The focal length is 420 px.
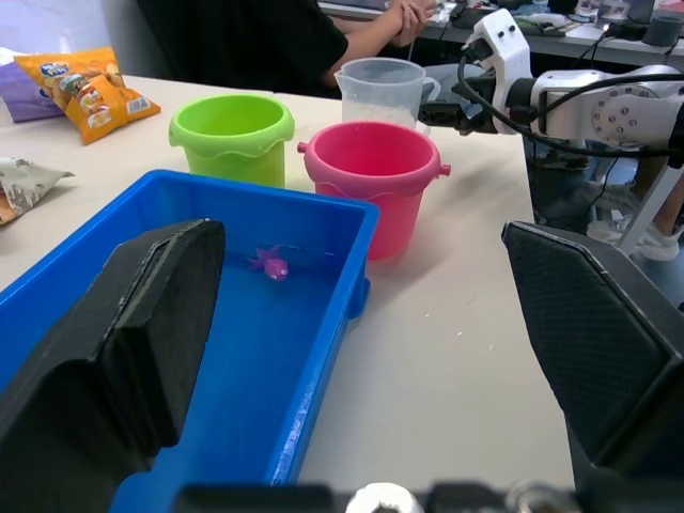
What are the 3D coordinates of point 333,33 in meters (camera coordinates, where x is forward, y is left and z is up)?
(0.902, 0.007, 0.491)

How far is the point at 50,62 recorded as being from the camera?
0.544m

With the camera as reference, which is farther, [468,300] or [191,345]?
[468,300]

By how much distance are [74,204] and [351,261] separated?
34.1 cm

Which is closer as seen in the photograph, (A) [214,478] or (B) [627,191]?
(A) [214,478]

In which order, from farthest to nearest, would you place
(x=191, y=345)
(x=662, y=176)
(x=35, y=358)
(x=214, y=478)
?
(x=662, y=176)
(x=214, y=478)
(x=191, y=345)
(x=35, y=358)

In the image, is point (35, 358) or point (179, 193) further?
point (179, 193)

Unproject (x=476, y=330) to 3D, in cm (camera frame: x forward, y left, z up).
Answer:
(31.7, -10.5, -5.4)

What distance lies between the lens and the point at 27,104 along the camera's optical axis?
22.74 inches

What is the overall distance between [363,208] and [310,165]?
0.067 meters

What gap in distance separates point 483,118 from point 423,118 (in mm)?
75

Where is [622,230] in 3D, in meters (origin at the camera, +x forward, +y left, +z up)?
(1.398, -0.970, 0.100)

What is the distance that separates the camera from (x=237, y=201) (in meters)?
0.322

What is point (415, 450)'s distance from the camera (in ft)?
0.784

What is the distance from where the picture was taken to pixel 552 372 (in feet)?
0.257

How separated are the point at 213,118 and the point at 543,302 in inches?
16.29

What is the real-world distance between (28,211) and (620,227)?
1.627m

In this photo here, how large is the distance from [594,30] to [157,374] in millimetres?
1310

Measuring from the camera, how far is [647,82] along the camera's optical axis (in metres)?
0.329

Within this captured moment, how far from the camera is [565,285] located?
0.073 m

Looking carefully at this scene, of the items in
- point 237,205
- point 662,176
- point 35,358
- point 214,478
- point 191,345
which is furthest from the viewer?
point 662,176

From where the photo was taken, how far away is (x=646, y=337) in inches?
2.23

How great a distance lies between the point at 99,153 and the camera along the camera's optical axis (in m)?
0.526
